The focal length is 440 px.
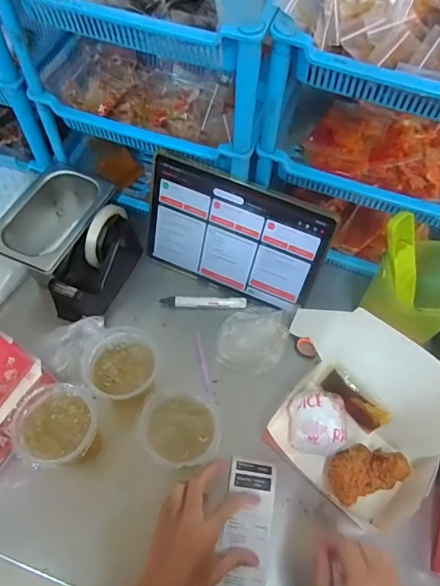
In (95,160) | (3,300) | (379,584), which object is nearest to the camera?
(379,584)

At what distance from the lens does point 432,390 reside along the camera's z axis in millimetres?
455

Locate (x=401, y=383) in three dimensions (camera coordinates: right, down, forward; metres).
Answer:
(0.207, 0.106, 0.491)

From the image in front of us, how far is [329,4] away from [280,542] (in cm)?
58.4

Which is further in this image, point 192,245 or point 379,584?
point 192,245

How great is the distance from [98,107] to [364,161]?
362mm

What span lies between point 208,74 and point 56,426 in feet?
1.752

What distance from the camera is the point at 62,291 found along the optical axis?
1.861 ft

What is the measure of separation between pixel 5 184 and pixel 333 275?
21.34 inches

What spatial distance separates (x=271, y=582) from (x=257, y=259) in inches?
16.09

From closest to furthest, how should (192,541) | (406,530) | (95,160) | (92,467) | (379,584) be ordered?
(379,584) < (192,541) < (406,530) < (92,467) < (95,160)

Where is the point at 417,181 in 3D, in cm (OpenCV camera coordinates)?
(24.8, -13.6, 57.2)

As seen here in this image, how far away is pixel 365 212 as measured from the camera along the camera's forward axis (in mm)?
719

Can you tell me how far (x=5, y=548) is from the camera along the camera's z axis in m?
0.504

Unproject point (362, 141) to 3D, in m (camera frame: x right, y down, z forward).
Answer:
(0.182, -0.188, 0.588)

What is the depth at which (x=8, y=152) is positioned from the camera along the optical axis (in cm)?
74.8

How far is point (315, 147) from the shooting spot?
24.17 inches

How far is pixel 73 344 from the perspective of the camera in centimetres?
55.5

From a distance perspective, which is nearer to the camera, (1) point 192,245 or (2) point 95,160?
(1) point 192,245

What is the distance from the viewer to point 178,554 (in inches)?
16.66

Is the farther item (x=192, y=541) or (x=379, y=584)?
(x=192, y=541)

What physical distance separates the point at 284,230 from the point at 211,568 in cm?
41.1

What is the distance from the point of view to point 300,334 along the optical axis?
55.4 centimetres
